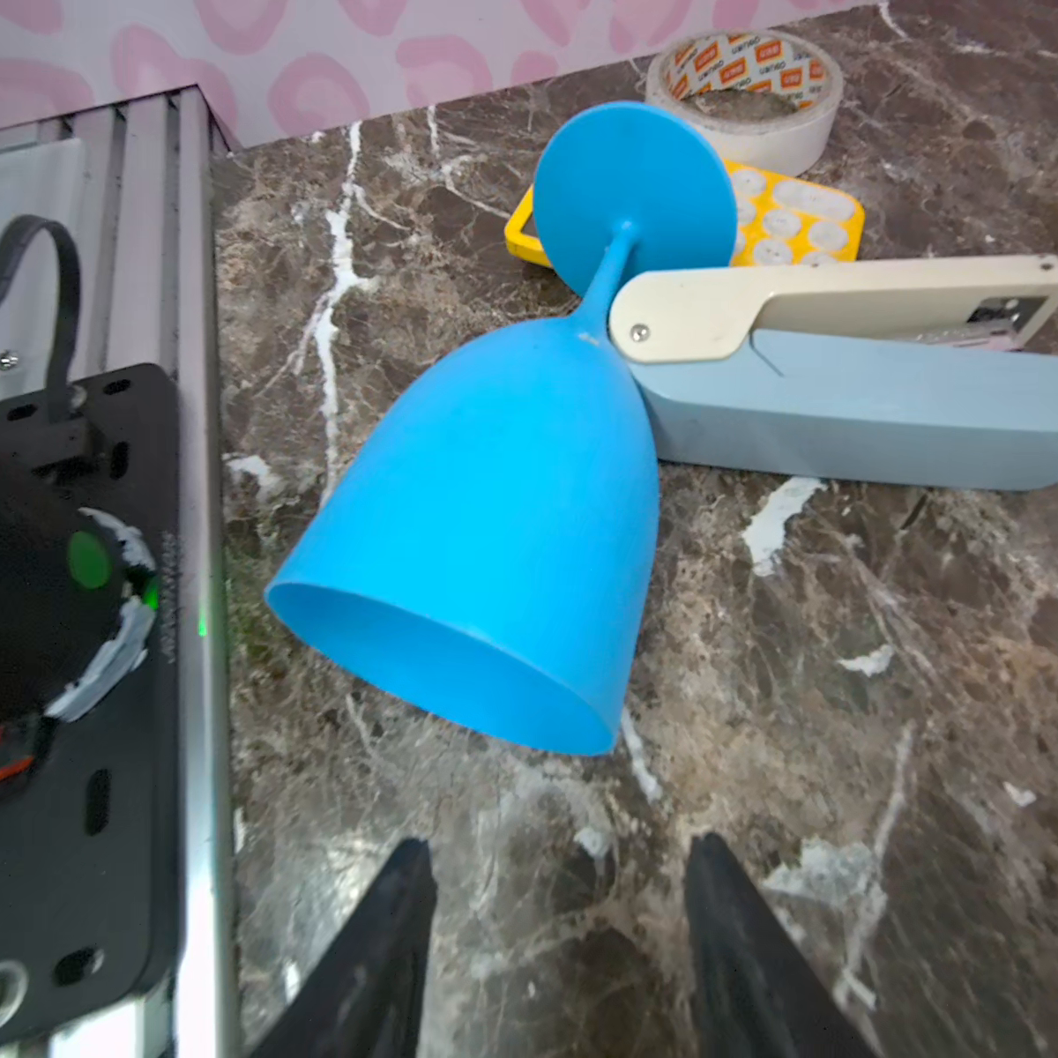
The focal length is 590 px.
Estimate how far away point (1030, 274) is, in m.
0.191
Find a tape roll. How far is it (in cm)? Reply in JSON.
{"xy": [780, 63], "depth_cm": 30.3}
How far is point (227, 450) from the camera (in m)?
0.225
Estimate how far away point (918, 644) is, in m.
0.177
